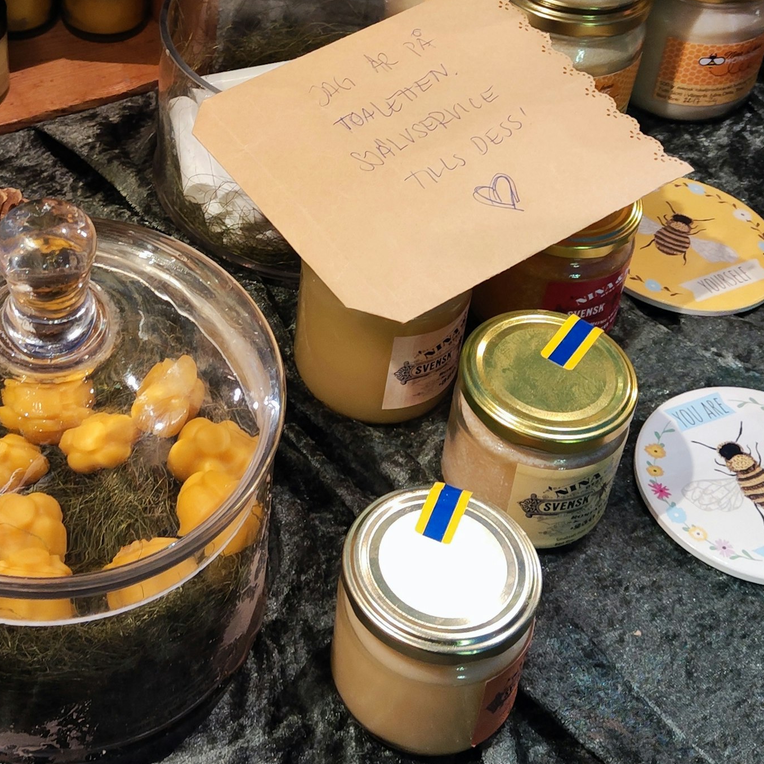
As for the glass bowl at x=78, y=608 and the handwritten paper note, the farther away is the handwritten paper note.
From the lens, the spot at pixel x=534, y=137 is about seven hundred sixty-two millimetres away.
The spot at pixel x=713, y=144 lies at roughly nine hundred eighty millimetres from the camera.
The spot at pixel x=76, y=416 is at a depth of six hundred sixty-nine millimetres.
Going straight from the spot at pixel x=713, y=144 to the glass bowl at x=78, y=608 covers five hundred twenty-four millimetres.
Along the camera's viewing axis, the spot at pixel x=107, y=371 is six hundred eighty-two millimetres out.
